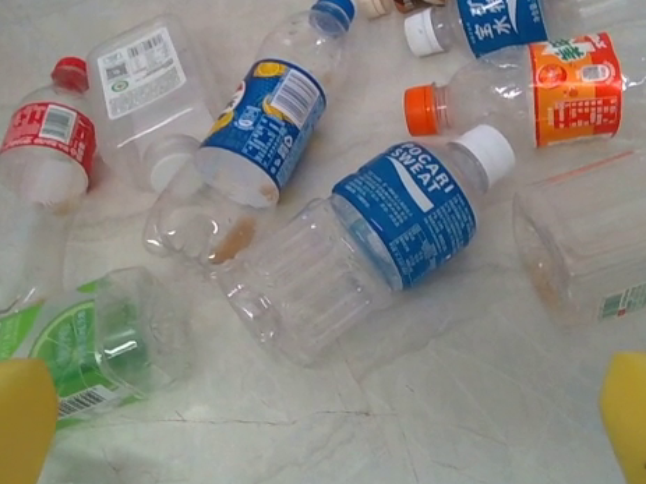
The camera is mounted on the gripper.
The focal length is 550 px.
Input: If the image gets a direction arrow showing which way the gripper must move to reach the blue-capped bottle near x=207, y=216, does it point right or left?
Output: Left.
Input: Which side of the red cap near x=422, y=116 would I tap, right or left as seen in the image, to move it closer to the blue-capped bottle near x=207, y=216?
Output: Right.
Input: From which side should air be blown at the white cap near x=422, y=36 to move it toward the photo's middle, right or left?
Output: Right.
